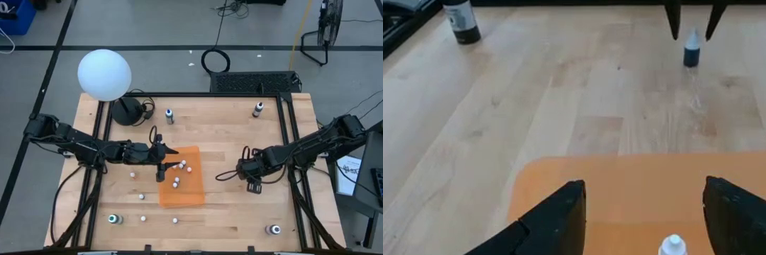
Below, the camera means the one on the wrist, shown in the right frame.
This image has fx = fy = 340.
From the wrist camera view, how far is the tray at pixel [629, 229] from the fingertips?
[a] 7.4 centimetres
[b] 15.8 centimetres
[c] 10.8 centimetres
b
